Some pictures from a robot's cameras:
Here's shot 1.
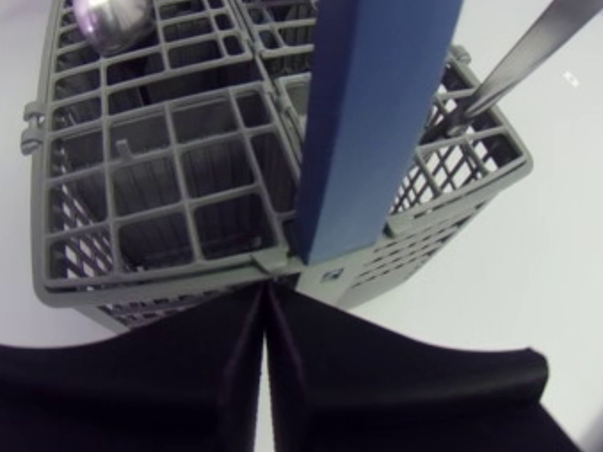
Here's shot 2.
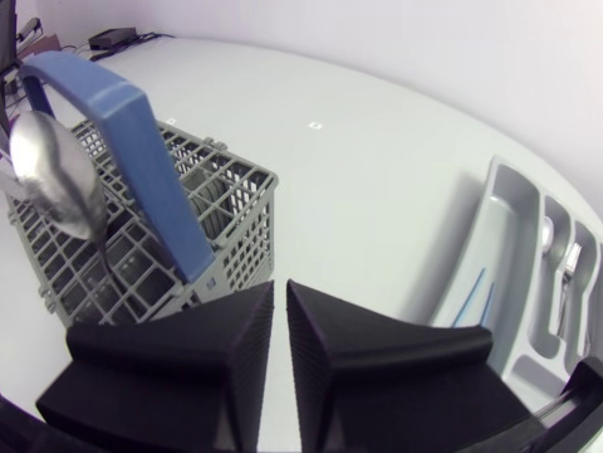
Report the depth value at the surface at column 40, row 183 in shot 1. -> Approximately 97 mm.
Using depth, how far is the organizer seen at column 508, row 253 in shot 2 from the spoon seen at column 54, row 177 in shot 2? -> Around 407 mm, point to point.
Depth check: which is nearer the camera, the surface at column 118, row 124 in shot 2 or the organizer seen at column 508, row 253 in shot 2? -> Should be the surface at column 118, row 124 in shot 2.
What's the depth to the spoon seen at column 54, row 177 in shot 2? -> That's 67 mm.
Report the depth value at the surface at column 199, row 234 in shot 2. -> I'd say 117 mm.
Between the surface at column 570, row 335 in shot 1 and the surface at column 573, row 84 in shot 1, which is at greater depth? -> The surface at column 573, row 84 in shot 1.
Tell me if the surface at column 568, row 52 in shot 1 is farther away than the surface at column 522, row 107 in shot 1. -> yes
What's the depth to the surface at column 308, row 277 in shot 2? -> Roughly 264 mm from the viewpoint.
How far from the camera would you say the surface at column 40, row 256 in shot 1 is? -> It's 89 mm away.
